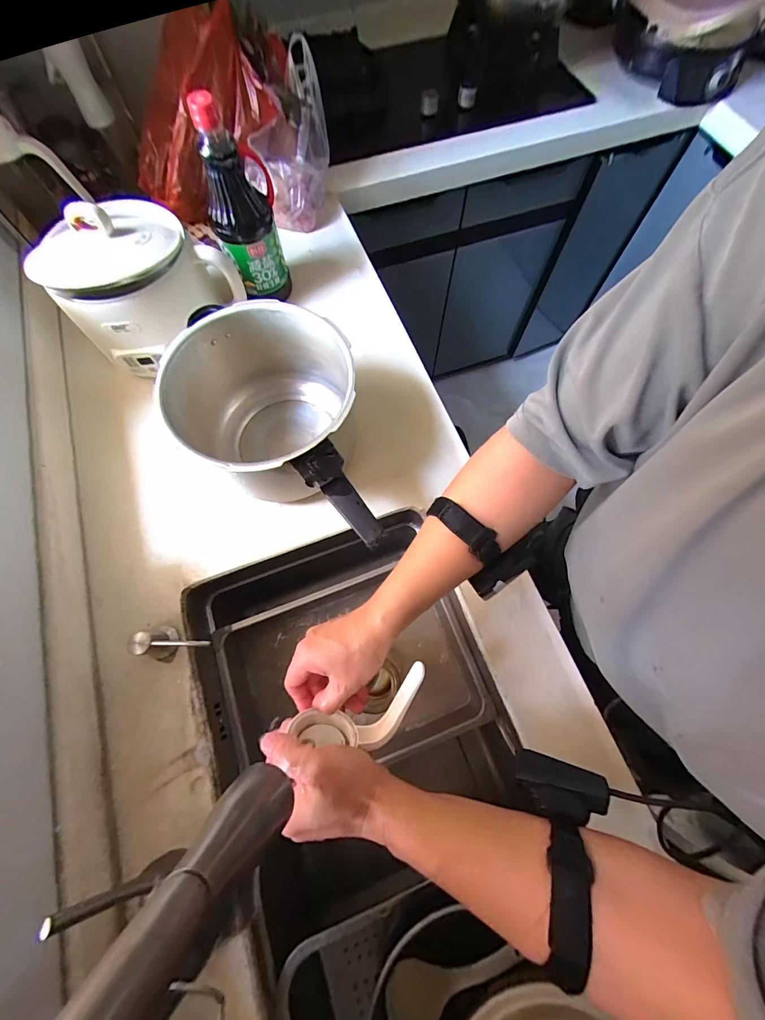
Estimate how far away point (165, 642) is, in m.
0.432
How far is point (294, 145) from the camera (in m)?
0.594
